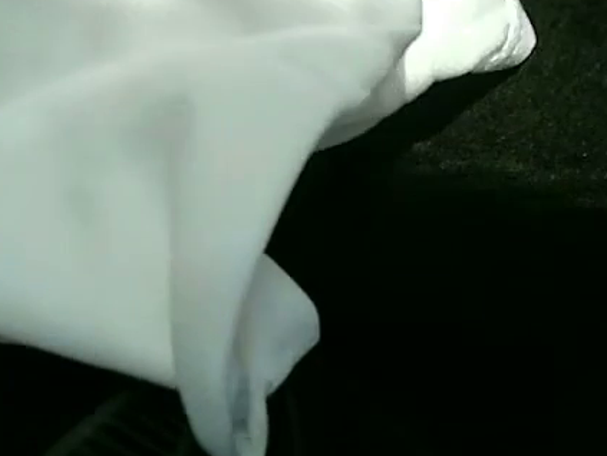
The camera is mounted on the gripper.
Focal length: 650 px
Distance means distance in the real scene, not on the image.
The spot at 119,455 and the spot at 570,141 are 0.130m apart.
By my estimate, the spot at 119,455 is 0.103m from the camera.
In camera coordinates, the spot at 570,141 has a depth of 0.169m.
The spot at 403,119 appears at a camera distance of 0.167m.
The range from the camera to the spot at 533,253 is 0.176m.
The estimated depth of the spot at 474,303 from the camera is 0.180m.
